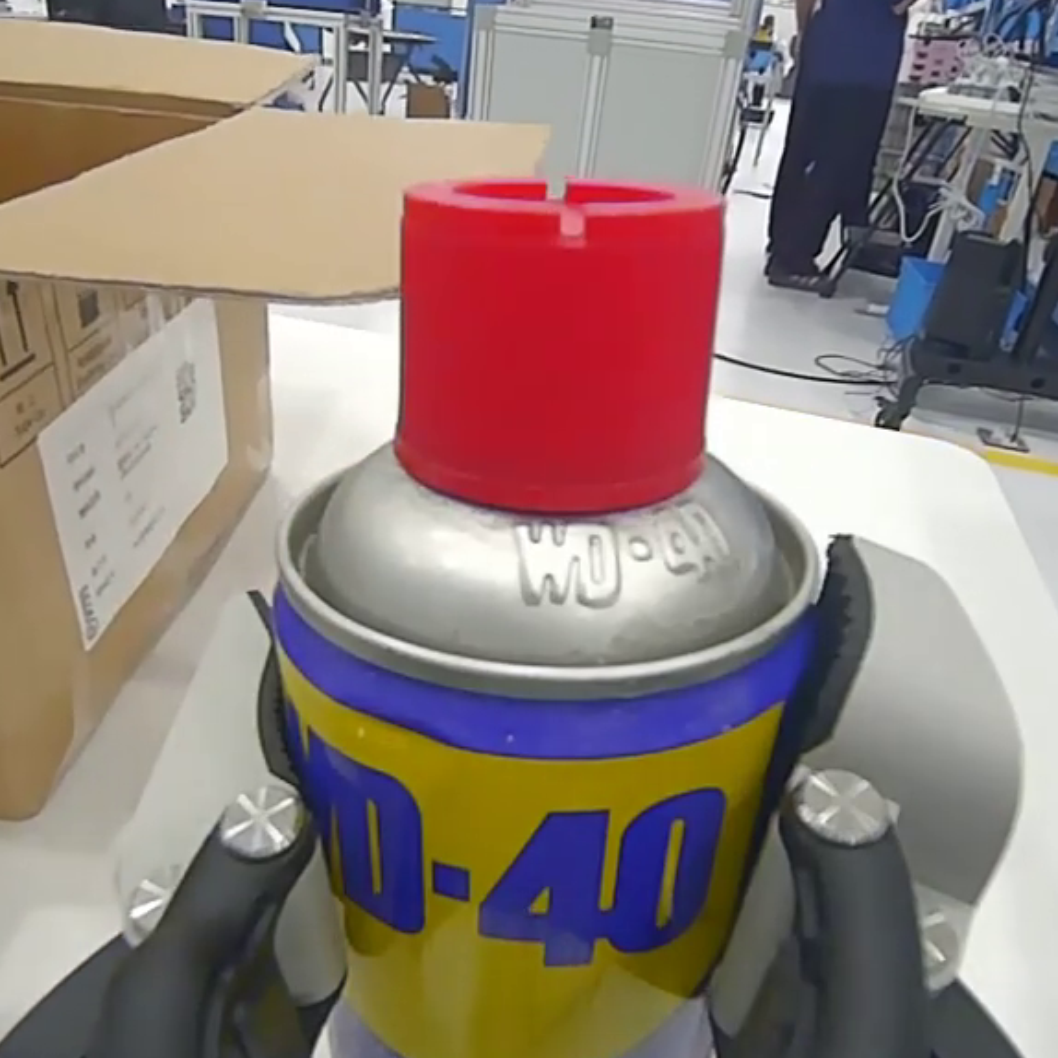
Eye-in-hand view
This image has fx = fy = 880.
**Question:** With the gripper fingers opening to 1 centimetre, is the red cap seen at (557, 321) narrow enough to fit between them? Return JSON.
**Answer:** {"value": false}

**Question:** From the spray can seen at (540, 633), in which camera directions and by how much does the red cap seen at (557, 321) lie? Left/right, up/down, forward/back please. In centimetres, please. Count right and up and forward as positive. Return JSON.
**Answer:** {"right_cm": 0, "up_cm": 3, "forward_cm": 0}

